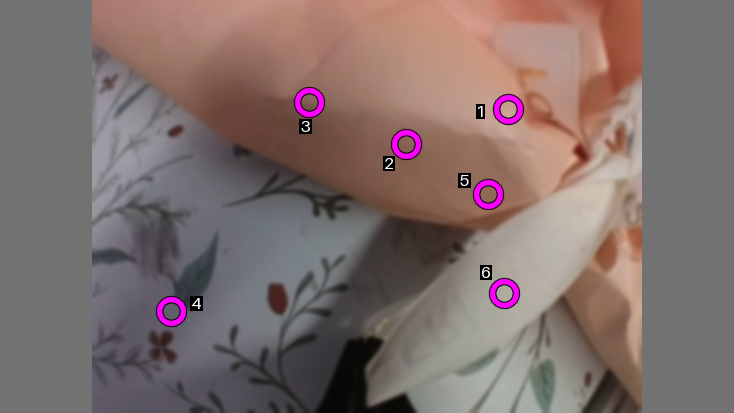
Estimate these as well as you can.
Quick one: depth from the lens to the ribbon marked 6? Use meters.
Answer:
0.061 m
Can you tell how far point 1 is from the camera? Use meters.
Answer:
0.070 m
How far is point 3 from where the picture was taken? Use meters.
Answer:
0.079 m
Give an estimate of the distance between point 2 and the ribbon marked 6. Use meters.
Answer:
0.047 m
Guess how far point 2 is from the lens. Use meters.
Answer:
0.079 m
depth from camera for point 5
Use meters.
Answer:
0.079 m
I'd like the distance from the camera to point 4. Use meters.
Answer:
0.090 m
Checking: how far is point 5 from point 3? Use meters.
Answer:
0.057 m
